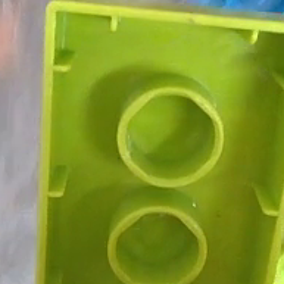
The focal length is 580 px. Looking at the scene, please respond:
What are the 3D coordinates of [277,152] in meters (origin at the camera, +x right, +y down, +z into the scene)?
(0.018, 0.001, 0.075)

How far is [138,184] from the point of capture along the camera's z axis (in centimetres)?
7.9

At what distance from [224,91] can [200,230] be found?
19 millimetres

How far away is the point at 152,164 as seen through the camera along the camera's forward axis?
76mm

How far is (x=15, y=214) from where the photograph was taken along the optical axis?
0.192 metres

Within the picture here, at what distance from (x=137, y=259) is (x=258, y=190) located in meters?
0.019

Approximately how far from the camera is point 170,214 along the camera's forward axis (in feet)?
0.262

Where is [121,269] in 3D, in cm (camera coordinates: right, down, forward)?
(-0.3, 1.7, 7.6)

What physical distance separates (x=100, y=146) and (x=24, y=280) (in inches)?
5.14

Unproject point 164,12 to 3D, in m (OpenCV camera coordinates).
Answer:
(0.003, -0.015, 0.067)

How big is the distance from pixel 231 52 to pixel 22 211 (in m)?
0.133

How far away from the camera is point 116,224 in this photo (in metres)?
0.075

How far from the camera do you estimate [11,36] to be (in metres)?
0.187

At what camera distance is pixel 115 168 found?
0.255 ft

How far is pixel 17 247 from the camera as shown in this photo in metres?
0.193

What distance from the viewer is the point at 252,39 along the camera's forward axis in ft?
0.237
